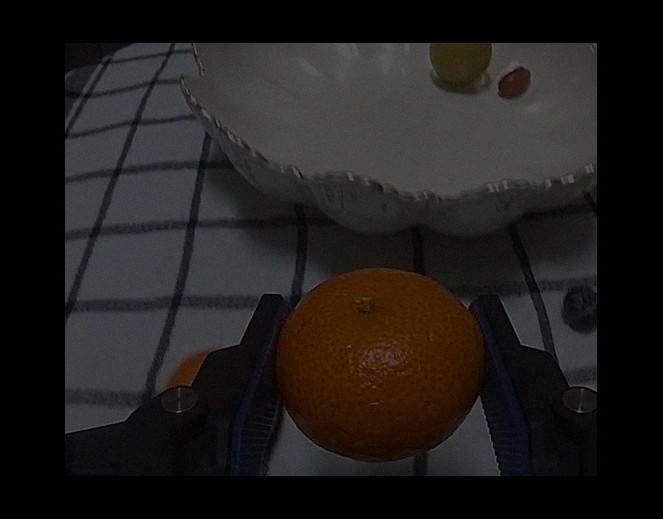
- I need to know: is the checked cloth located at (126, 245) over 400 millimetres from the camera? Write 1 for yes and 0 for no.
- 0
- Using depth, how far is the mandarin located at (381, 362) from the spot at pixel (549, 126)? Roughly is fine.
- 278 millimetres
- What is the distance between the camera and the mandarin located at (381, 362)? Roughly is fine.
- 94 millimetres
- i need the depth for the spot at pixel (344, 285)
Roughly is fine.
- 110 millimetres
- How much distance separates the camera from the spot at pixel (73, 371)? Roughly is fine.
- 217 millimetres
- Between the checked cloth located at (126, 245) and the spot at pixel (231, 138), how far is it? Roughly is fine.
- 102 millimetres
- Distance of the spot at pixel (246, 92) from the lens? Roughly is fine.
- 319 millimetres
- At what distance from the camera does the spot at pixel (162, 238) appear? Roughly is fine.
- 271 millimetres
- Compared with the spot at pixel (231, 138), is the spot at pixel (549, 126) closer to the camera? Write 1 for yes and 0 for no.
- 0
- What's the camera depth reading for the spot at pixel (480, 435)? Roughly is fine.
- 195 millimetres
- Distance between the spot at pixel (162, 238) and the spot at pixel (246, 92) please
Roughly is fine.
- 117 millimetres
